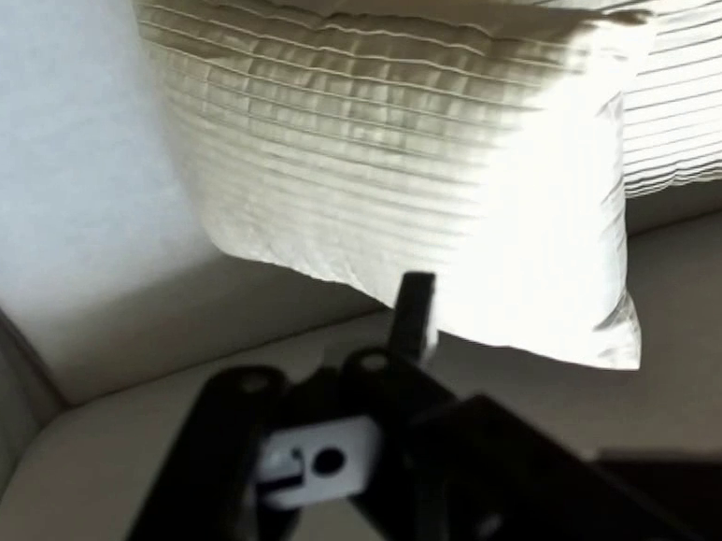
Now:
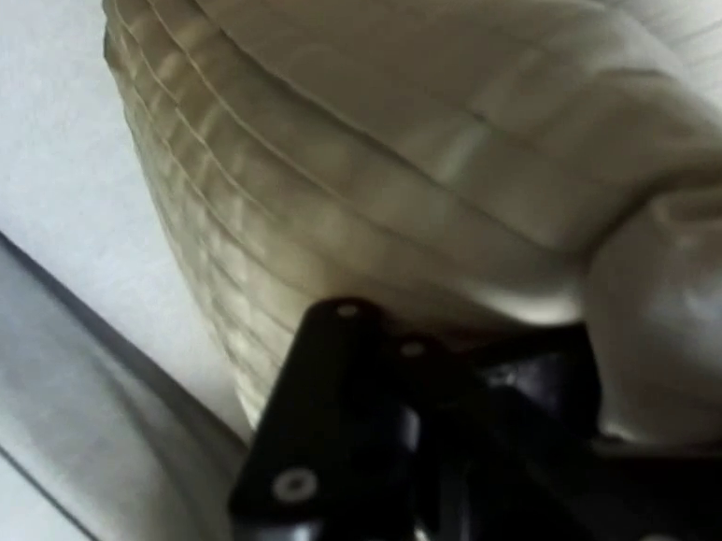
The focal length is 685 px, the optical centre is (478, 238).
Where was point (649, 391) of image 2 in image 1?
on the gripper
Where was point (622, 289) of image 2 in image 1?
moved
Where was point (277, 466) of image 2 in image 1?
on the gripper
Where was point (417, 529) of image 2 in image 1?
on the gripper
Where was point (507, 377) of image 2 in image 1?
on the gripper
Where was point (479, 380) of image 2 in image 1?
on the gripper
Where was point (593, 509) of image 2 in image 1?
on the gripper
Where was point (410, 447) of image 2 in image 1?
on the gripper
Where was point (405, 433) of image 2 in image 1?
on the gripper
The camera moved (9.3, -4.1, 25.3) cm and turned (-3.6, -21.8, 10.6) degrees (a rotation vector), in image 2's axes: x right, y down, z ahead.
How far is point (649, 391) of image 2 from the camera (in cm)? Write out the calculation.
Same point in image 1: it moves with the camera, so can't triangulate
Depth by eye ~ 10.1 cm
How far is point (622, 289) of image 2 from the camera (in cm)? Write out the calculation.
Same point in image 1: it moved, so can't triangulate
Depth by eye ~ 11.2 cm
